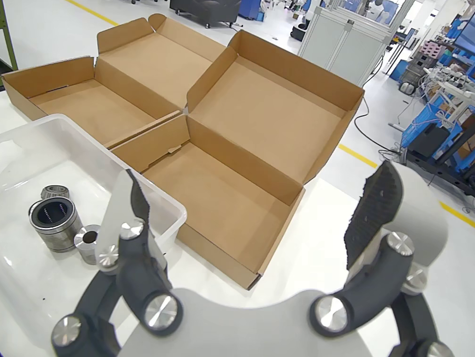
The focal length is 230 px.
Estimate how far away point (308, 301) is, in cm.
6.0
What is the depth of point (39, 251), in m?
0.304
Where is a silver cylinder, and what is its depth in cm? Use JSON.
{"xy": [50, 213], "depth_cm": 30.1}
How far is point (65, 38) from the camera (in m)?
1.844
